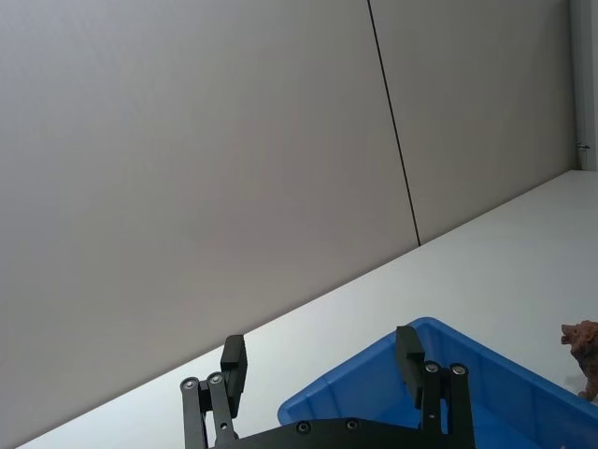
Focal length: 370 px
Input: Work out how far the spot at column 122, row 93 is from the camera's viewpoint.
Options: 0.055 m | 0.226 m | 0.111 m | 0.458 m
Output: 0.458 m
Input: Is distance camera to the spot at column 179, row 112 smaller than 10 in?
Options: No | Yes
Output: No
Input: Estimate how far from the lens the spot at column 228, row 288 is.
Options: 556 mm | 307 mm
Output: 556 mm
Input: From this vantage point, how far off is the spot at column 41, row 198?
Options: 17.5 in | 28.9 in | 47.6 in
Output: 17.5 in
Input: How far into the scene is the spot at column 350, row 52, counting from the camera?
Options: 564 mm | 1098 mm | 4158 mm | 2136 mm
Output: 564 mm
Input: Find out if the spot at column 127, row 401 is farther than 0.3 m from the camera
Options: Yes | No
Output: Yes
